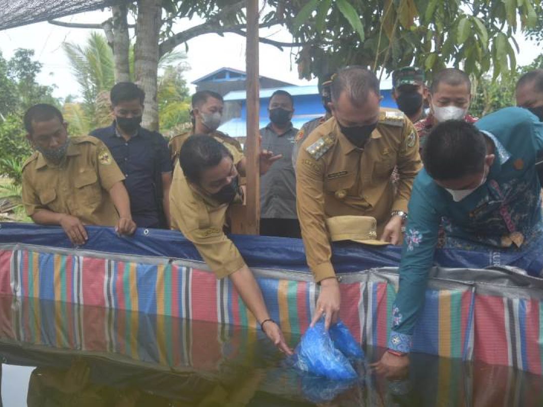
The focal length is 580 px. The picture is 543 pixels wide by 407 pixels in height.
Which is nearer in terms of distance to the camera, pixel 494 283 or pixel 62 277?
pixel 494 283

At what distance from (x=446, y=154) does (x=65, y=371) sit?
6.49 feet

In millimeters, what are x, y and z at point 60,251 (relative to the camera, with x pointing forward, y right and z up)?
(3809, -1387, -316)

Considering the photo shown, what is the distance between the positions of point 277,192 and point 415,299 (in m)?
2.16

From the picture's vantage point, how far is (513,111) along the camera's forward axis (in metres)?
2.44

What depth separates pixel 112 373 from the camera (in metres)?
2.69

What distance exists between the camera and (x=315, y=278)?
8.91 ft

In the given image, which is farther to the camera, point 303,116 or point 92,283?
point 303,116

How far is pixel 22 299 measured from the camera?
3.91 meters

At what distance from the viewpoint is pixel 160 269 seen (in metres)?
3.43

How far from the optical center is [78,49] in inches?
629

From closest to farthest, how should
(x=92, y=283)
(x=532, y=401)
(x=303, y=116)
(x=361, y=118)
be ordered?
(x=532, y=401) → (x=361, y=118) → (x=92, y=283) → (x=303, y=116)

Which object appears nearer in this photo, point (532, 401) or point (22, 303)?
point (532, 401)

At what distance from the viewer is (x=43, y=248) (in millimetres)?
3883

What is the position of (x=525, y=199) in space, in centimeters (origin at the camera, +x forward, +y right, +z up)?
(250, 111, 2)

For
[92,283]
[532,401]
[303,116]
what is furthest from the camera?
[303,116]

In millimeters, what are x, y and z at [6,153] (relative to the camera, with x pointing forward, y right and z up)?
(11749, -5353, 1004)

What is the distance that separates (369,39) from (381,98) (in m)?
1.54

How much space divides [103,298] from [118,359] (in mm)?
863

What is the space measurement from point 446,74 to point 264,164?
112 centimetres

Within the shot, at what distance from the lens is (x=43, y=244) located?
12.8 ft

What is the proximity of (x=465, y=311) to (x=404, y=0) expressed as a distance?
1456 mm

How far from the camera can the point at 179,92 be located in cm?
2842
